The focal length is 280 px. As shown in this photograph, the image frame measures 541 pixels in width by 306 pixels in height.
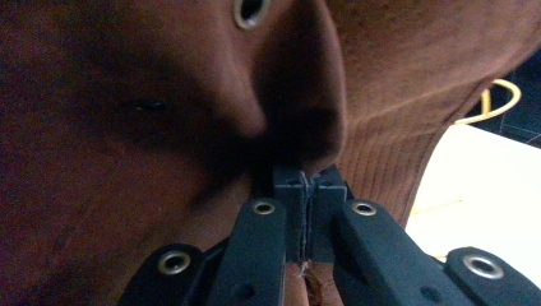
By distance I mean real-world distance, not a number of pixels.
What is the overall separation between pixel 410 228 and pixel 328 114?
0.36 m

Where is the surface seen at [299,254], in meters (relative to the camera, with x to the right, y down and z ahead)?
(0.009, 0.032, 0.088)

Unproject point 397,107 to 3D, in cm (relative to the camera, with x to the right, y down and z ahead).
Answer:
(5.3, -1.9, 11.6)

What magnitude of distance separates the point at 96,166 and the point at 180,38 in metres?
0.04

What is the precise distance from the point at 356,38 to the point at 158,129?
0.07 meters

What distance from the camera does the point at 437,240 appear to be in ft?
1.17

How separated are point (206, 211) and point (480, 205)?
0.44m

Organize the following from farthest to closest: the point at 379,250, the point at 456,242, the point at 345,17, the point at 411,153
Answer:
the point at 456,242
the point at 411,153
the point at 345,17
the point at 379,250

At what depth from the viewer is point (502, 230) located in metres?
0.35

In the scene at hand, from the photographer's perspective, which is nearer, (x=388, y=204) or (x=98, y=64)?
(x=98, y=64)

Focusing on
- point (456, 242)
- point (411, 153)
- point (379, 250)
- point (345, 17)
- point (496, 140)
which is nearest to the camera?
point (379, 250)

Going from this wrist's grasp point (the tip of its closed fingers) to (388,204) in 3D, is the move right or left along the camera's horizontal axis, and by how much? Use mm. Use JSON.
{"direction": "right", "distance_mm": 62}

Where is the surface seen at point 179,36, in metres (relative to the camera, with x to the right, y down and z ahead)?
(-0.027, -0.035, 0.083)

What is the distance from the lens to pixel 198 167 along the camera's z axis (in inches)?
3.89

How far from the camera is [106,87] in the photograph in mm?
91

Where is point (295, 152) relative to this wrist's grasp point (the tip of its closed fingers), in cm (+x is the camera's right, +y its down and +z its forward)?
(0.0, -0.7, -1.5)

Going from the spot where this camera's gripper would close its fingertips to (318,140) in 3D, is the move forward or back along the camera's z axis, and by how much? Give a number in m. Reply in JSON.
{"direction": "back", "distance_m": 0.020}

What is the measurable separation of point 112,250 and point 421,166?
154mm

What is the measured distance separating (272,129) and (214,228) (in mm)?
49

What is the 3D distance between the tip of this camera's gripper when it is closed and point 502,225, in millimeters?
391

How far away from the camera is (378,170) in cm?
15.4

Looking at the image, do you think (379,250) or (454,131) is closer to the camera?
(379,250)

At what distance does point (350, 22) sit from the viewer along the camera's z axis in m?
0.08

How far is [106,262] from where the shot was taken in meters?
0.09

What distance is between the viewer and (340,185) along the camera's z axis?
3.24 inches

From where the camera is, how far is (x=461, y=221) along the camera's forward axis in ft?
1.23
